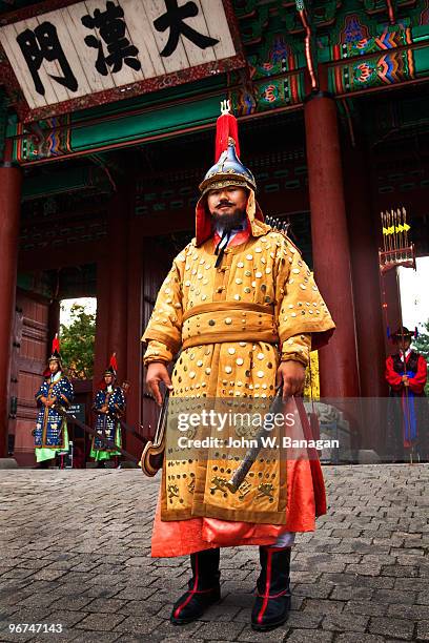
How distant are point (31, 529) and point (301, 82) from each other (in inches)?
253

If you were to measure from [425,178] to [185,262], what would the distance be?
27.7 feet

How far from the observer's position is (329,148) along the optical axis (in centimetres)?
723

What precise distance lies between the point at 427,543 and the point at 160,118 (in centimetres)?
712

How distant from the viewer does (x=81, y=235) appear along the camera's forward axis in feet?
40.7

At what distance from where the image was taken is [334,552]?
9.57ft

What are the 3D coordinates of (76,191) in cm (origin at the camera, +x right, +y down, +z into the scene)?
(-300, -282, 1249)

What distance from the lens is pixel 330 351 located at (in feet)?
22.1

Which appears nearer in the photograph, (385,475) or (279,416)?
(279,416)

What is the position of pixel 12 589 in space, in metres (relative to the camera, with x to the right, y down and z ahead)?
(-0.93, 1.23, 2.63)

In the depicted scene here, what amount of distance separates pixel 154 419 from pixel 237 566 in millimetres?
8899

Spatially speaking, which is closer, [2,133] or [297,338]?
[297,338]

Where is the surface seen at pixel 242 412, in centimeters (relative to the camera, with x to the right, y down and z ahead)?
(11, 34, 218)

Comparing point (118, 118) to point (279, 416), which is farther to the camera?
point (118, 118)

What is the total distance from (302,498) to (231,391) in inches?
18.5

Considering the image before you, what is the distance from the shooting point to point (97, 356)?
11250 mm

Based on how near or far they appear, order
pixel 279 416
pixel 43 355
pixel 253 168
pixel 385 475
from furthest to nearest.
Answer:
1. pixel 43 355
2. pixel 253 168
3. pixel 385 475
4. pixel 279 416

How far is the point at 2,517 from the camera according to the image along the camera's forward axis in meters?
4.07

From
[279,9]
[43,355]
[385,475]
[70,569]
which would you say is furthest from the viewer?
[43,355]

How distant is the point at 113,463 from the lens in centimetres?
1070

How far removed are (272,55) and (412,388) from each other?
16.2ft

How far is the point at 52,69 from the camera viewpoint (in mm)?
8297

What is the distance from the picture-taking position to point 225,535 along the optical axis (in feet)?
6.67
